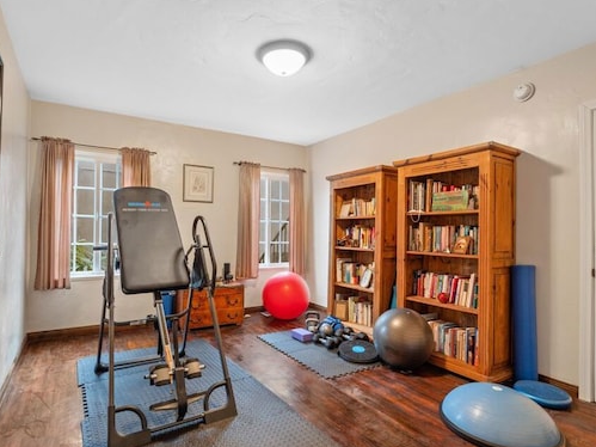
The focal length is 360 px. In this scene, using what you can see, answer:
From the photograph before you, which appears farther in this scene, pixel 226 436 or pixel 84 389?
pixel 84 389

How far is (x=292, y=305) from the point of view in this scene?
460 centimetres

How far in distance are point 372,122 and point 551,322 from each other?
9.29 ft

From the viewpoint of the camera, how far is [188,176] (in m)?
4.59

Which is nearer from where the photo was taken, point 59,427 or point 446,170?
point 59,427

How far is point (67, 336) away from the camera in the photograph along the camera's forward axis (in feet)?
12.4

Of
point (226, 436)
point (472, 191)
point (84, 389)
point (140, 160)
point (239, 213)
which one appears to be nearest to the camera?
point (226, 436)

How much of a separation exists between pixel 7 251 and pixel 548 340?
13.9 ft

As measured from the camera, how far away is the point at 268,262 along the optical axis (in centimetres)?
543

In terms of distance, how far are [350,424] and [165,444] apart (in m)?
1.11

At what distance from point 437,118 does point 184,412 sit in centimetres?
349

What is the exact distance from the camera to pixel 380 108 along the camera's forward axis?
4.04 m

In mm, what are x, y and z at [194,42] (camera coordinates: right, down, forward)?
(-772, -1337, 2607)

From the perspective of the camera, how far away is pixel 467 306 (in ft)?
10.2

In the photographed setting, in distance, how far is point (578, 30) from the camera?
2.55 meters

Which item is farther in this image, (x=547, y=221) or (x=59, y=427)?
(x=547, y=221)

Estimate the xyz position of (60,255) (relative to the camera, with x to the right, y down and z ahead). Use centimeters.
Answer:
(-255, 34, 367)

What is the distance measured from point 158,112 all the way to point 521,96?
3652mm

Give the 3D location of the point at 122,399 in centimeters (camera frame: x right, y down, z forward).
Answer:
(-124, 124, 243)

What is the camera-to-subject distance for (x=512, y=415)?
80.7 inches

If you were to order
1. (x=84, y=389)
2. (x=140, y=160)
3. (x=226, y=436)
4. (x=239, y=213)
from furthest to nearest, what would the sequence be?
(x=239, y=213) → (x=140, y=160) → (x=84, y=389) → (x=226, y=436)

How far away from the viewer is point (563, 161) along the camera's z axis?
2.84 meters

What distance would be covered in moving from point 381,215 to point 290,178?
6.30 feet
